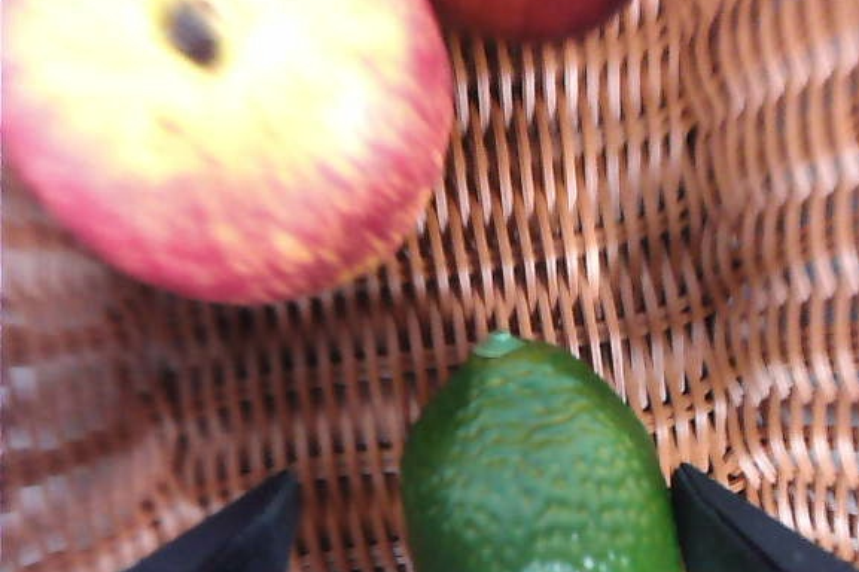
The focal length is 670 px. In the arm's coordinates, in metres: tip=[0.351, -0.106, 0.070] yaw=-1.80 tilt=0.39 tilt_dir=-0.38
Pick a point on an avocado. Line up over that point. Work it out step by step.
Avocado: pixel (544, 525)
Spot straight below the gripper: (493, 486)
Offset right in the picture ≈ 0.007 m
Offset up in the picture ≈ -0.003 m
Picture right, in the arm's axes = (cos(yaw), sin(yaw)) = (cos(-1.80), sin(-1.80)) = (-0.227, -0.974)
Picture up, in the arm's axes = (-sin(yaw), cos(yaw)) = (0.974, -0.227)
Move = offset right * picture right + offset up * picture up = 0.007 * (-0.227, -0.974) + (-0.003) * (0.974, -0.227) = (-0.005, -0.006) m
New position = tip + move = (0.351, -0.106) + (-0.005, -0.006) = (0.346, -0.112) m
Distance to move = sqrt((-0.005)^2 + (-0.006)^2) = 0.008 m
Lined up to begin with (within 0.02 m)? 0.008 < 0.02, so yes
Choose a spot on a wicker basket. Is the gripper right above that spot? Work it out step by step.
Wicker basket: pixel (774, 264)
Spot straight below the gripper: (493, 486)
Offset right in the picture ≈ 0.064 m
Offset up in the picture ≈ 0.044 m
Picture right, in the arm's axes = (cos(yaw), sin(yaw)) = (cos(-1.80), sin(-1.80)) = (-0.227, -0.974)
Picture up, in the arm's axes = (-sin(yaw), cos(yaw)) = (0.974, -0.227)
Move = offset right * picture right + offset up * picture up = 0.064 * (-0.227, -0.974) + 0.044 * (0.974, -0.227) = (0.028, -0.072) m
New position = tip + move = (0.351, -0.106) + (0.028, -0.072) = (0.379, -0.178) m
Distance to move = sqrt(0.028^2 + (-0.072)^2) = 0.077 m
Lined up (within 0.02 m)? 0.077 >= 0.02, so no
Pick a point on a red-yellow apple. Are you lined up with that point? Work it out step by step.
Red-yellow apple: pixel (225, 115)
Spot straight below the gripper: (493, 486)
Offset right in the picture ≈ -0.038 m
Offset up in the picture ≈ 0.058 m
Picture right, in the arm's axes = (cos(yaw), sin(yaw)) = (cos(-1.80), sin(-1.80)) = (-0.227, -0.974)
Picture up, in the arm's axes = (-sin(yaw), cos(yaw)) = (0.974, -0.227)
Move = offset right * picture right + offset up * picture up = -0.038 * (-0.227, -0.974) + 0.058 * (0.974, -0.227) = (0.065, 0.024) m
New position = tip + move = (0.351, -0.106) + (0.065, 0.024) = (0.416, -0.082) m
Distance to move = sqrt(0.065^2 + 0.024^2) = 0.069 m
Lined up (within 0.02 m)? 0.069 >= 0.02, so no
